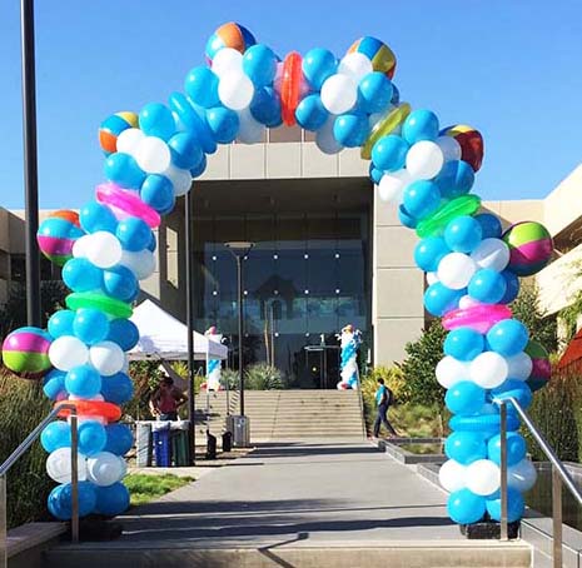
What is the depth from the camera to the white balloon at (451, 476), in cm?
756.6
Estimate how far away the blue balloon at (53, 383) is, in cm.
810.9
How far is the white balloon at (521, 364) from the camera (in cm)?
746.9
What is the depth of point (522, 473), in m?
7.422
